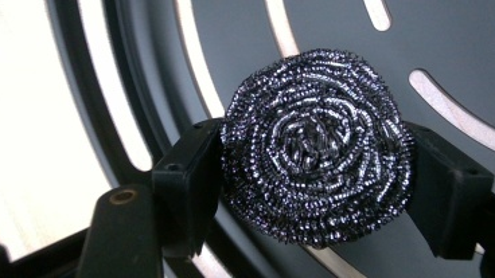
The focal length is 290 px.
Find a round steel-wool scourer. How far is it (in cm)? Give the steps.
Position in the image: (316, 139)
Opposite edges: (268, 66), (354, 237)
Size in the image = √((354 - 268)² + (237 - 66)²) = 191 px
True size ≈ 4.7 cm
Distance = focal length × true size / size in the image = 290 × 4.7 / 191 = 7.1 cm
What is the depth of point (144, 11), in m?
0.133
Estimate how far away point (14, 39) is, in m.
0.144
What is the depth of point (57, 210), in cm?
14.3
